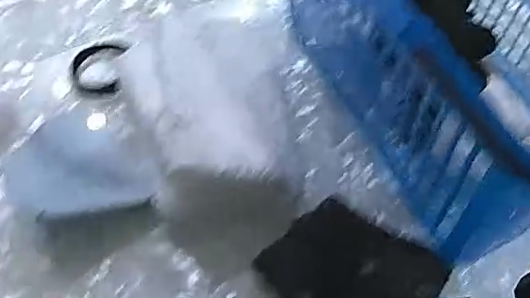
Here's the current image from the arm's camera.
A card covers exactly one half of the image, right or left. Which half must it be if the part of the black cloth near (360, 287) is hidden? right
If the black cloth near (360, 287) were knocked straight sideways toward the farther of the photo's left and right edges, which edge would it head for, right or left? left
